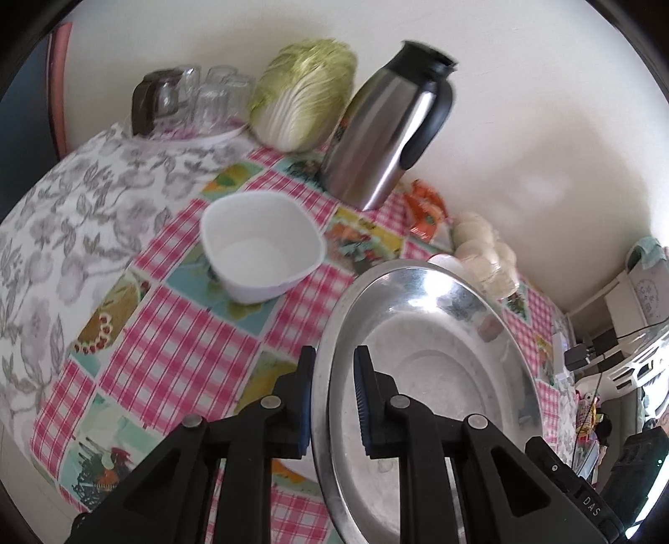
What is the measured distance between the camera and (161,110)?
0.988ft

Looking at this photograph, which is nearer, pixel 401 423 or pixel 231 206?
pixel 401 423

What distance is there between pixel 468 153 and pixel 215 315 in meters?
0.543

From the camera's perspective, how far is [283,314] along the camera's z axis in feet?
0.854

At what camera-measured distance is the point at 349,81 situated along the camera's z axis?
0.286 m

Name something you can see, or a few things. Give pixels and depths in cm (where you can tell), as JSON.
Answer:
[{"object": "steel thermos", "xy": [389, 126], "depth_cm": 28.3}, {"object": "cabbage", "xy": [301, 92], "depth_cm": 28.1}, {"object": "large steel plate", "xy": [431, 377], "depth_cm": 16.6}, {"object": "white square bowl", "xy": [261, 247], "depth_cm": 28.6}, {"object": "grey floral cloth", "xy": [63, 218]}, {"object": "orange packet", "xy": [427, 209], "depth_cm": 39.4}]

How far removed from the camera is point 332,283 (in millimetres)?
302

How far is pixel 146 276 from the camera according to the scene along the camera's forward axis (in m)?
0.217

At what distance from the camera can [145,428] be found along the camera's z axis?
15.1 centimetres

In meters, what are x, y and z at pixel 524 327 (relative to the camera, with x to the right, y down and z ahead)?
(0.405, 0.084, 0.429)

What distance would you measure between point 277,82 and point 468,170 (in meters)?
0.419

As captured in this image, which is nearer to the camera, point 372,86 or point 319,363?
point 319,363

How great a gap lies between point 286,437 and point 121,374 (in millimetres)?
204

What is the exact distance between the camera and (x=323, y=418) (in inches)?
3.50

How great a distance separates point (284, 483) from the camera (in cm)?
17.5

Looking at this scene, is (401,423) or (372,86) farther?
(372,86)

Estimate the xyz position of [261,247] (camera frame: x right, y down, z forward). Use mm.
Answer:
(-83, -46, 285)

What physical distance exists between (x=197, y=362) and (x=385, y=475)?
0.591 feet
